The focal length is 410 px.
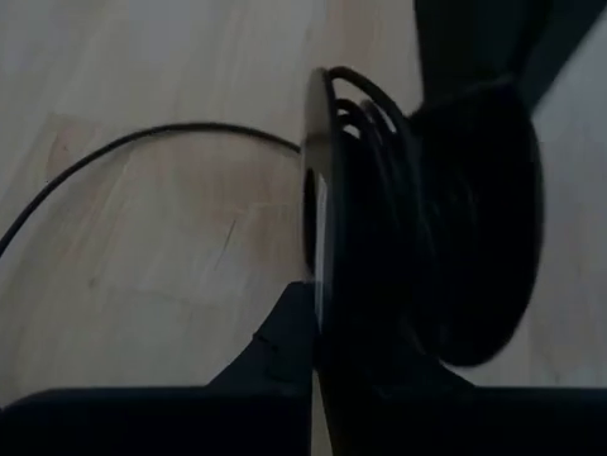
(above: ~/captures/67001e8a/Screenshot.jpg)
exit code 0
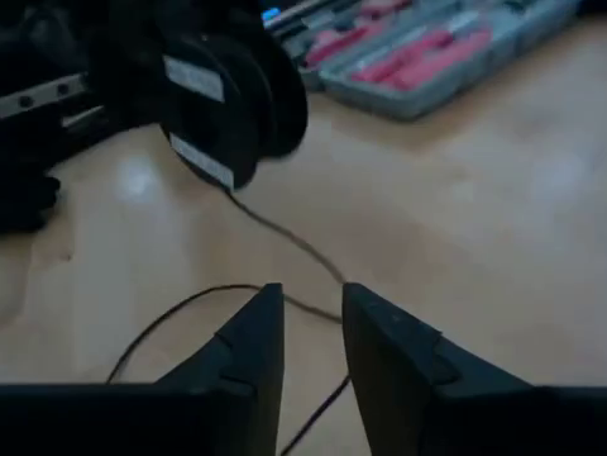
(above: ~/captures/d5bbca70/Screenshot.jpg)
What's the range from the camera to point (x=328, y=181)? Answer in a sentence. I'd estimate 295 mm.
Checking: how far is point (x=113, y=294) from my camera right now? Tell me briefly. Depth: 270 mm.
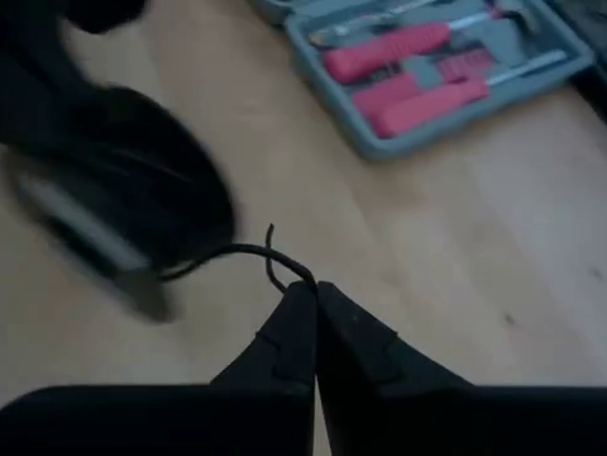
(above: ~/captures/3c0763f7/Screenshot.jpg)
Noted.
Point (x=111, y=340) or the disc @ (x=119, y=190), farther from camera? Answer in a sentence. Point (x=111, y=340) is the farther one.
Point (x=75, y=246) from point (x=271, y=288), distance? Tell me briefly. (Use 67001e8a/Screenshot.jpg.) Roughly 63 mm.
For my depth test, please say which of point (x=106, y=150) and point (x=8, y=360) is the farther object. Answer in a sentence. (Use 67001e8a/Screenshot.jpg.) Point (x=106, y=150) is more distant.
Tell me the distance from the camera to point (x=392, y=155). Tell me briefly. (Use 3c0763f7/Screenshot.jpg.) 264 mm.
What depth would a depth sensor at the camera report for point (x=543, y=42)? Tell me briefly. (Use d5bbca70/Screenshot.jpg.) Around 353 mm.
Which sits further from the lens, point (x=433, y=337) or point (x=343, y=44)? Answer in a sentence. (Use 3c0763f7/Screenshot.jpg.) Point (x=343, y=44) lies farther out.
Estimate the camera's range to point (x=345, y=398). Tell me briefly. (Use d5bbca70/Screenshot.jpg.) 172 mm.
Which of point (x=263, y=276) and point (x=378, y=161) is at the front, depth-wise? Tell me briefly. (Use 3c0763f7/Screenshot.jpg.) Should be point (x=263, y=276).
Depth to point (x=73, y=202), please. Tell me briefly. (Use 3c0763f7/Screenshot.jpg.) Close to 122 mm.
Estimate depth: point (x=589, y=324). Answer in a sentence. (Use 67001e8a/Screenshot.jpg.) It's roughly 133 mm from the lens.
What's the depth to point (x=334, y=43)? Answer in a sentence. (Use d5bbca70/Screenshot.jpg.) It's about 447 mm away.
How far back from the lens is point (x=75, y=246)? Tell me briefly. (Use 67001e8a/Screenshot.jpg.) Roughly 124 mm.
